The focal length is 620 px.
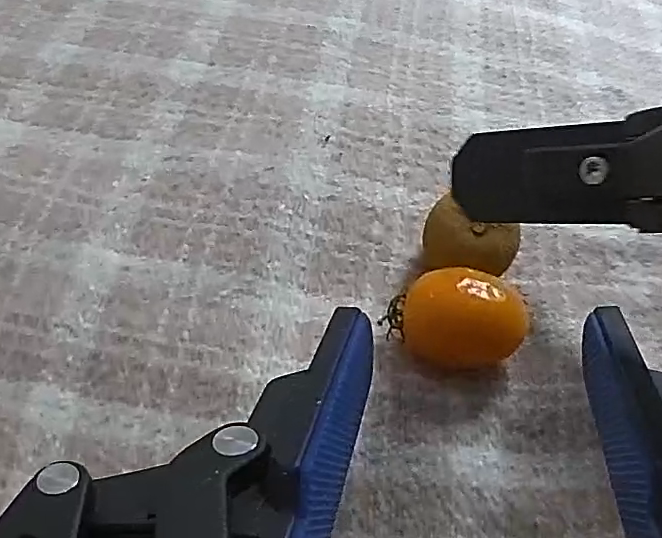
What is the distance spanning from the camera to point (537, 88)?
212 millimetres

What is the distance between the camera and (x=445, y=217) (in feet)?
0.499

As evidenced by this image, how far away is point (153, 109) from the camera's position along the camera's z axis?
0.185 metres

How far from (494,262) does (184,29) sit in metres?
0.139

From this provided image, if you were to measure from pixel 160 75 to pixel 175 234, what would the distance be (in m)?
0.065

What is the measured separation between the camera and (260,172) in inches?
6.85

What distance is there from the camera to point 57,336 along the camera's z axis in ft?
0.460

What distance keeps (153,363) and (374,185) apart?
0.081 m

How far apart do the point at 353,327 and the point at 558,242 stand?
85 mm

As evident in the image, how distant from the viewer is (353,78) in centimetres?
20.3

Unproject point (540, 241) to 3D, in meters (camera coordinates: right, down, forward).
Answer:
(0.061, -0.007, 0.173)

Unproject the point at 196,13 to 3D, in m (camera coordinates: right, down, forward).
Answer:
(-0.054, -0.092, 0.213)

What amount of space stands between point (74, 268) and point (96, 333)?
20 millimetres

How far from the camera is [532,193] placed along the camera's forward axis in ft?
0.358

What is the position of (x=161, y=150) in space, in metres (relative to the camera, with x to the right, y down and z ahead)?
(-0.051, -0.033, 0.175)

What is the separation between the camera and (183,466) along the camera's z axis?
0.084 m

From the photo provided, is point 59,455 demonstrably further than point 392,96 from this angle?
No

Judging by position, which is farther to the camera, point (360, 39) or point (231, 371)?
point (360, 39)

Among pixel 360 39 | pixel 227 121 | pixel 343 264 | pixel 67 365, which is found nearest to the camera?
pixel 67 365

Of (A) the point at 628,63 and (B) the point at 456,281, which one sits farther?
(A) the point at 628,63

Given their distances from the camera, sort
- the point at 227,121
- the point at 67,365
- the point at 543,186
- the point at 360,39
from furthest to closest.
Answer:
the point at 360,39
the point at 227,121
the point at 67,365
the point at 543,186

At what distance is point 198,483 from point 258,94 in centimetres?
14.1

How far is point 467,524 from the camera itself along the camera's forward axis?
0.410 feet
